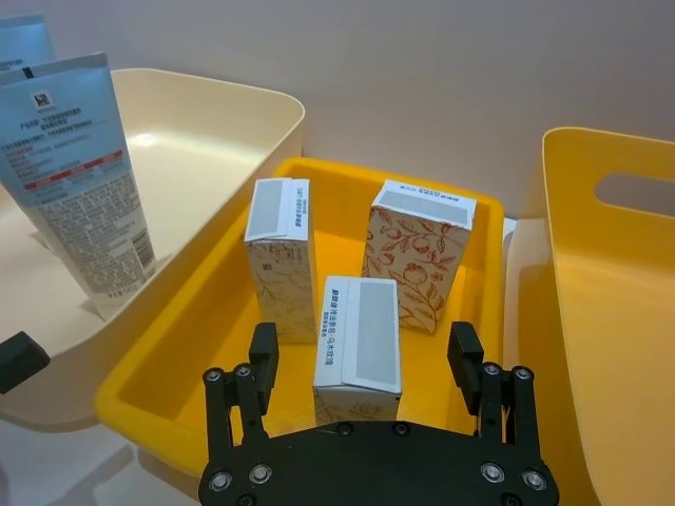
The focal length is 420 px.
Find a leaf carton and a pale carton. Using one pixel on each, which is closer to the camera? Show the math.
Leaf carton: at (421, 254), depth ≈ 26.0 cm
Pale carton: at (280, 258), depth ≈ 22.9 cm
Comparison: 22.9 < 26.0
Answer: pale carton
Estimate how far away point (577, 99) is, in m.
0.335
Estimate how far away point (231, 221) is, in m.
0.294
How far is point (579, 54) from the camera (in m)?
0.315
